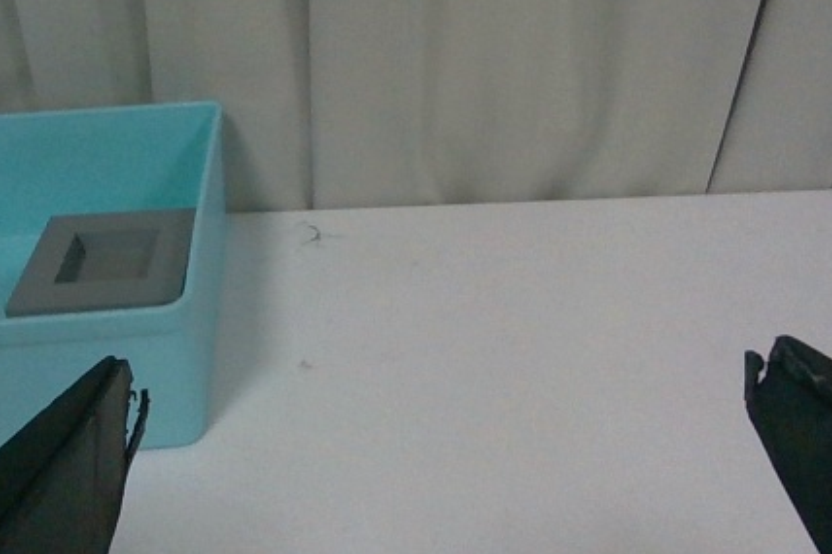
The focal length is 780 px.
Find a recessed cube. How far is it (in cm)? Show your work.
Pixel: (92, 259)
Opposite edges: (26, 267), (187, 254)
Span in the image = √((187 - 26)² + (267 - 254)²) = 162 px
Actual span ≈ 8.8 cm
Depth = focal length × actual span / span in the image = 780 × 8.8 / 162 = 42.4 cm
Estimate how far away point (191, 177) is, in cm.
58.4
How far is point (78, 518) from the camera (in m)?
0.084
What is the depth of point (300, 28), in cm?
54.1
